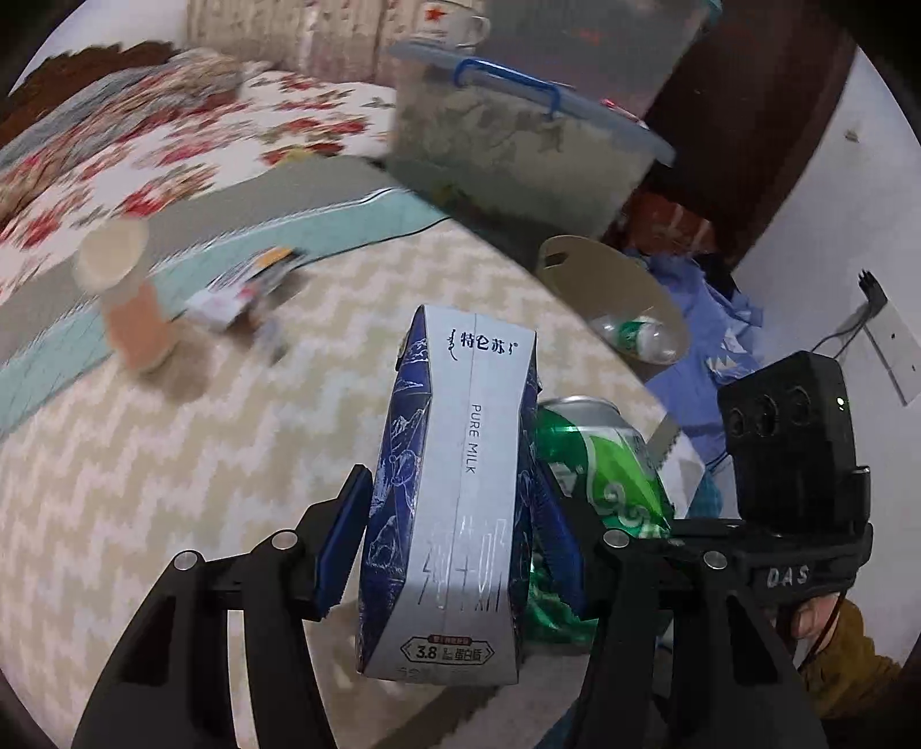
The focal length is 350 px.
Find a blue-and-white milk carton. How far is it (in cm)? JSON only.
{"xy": [455, 496], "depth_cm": 9.1}
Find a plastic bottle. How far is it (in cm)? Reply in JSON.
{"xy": [634, 337], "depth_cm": 32.1}
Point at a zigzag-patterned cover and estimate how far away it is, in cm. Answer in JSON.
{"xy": [173, 461], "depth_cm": 13.9}
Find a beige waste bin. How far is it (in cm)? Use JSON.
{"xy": [605, 271], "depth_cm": 45.0}
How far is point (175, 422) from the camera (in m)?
0.15
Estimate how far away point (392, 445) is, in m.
0.10
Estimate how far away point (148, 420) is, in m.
0.15
